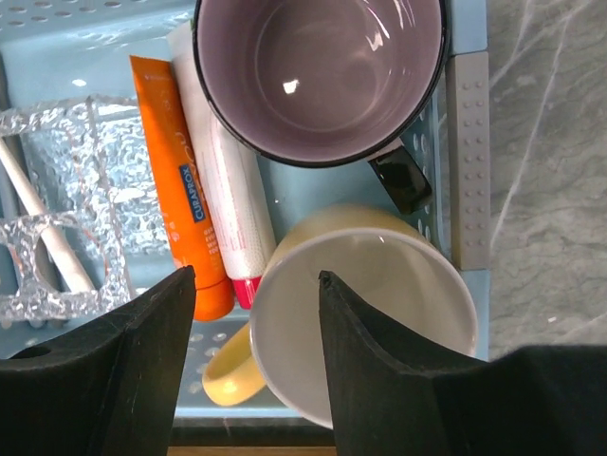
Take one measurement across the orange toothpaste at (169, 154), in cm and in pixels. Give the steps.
Actual size ≈ 14.7 cm
Edges: (143, 58), (215, 319)
Size in the image = √((215 - 143)² + (319 - 58)²) = 271 px
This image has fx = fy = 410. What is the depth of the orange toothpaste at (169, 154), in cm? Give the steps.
Depth = focal length · actual size / size in the image = 410 · 14.7 / 271 = 22.2 cm
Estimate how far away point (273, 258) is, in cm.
15.8
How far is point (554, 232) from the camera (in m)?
0.23
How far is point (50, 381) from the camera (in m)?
0.05
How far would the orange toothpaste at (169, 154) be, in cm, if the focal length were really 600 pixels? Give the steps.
Depth = focal length · actual size / size in the image = 600 · 14.7 / 271 = 32.5 cm
